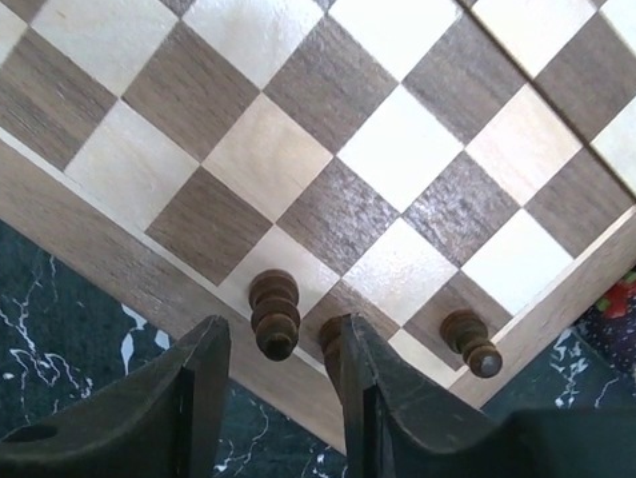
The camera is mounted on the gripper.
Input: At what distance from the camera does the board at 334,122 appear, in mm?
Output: Approximately 183 mm.
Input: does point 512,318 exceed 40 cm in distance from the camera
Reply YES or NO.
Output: NO.
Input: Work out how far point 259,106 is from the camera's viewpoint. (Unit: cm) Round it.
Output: Approximately 18 cm.
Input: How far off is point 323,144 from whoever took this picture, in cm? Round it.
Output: Approximately 19 cm.
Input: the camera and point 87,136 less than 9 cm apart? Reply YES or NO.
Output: NO.
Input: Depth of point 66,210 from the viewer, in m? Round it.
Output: Approximately 0.18 m.
